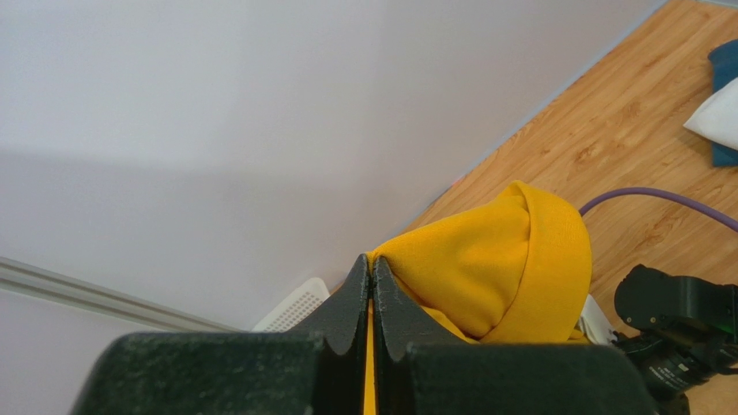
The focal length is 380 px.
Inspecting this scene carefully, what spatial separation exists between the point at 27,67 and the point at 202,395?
23.71 inches

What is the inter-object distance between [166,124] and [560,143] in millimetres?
697

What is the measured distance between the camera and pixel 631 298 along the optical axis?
33.7 centimetres

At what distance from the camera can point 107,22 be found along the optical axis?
17.51 inches

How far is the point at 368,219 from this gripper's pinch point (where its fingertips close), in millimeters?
658

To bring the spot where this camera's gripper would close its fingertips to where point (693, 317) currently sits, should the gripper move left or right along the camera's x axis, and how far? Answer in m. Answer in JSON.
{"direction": "right", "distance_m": 0.248}

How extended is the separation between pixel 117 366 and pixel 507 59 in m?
0.776

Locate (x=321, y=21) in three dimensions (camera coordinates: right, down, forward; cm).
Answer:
(-7.6, -27.3, 53.5)

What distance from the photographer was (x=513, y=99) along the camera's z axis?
0.758 meters

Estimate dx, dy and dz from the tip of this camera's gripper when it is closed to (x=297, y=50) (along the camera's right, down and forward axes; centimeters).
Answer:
(-11.1, -25.5, 39.7)

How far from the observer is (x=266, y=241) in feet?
2.418

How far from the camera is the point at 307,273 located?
83.6cm

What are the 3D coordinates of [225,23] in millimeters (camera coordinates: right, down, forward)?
(-196, -248, 491)

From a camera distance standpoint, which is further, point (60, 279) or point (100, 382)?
point (60, 279)

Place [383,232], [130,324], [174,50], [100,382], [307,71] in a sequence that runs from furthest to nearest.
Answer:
[383,232], [130,324], [307,71], [174,50], [100,382]

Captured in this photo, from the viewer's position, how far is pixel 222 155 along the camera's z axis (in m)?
0.597

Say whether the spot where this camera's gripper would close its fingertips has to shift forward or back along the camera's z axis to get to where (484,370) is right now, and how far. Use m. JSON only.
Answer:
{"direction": "back", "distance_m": 0.118}

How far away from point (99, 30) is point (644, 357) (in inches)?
27.71

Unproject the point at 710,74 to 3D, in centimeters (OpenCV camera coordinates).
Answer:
(57.6, -23.5, 63.5)

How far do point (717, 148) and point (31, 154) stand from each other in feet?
3.184

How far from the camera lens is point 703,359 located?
1.079 feet

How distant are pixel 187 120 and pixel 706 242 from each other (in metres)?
0.769

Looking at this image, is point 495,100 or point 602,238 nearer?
point 602,238

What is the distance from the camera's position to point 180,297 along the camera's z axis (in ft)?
2.423

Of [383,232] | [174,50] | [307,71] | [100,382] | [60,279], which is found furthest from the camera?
[383,232]

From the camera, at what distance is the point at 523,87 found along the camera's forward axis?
0.750m
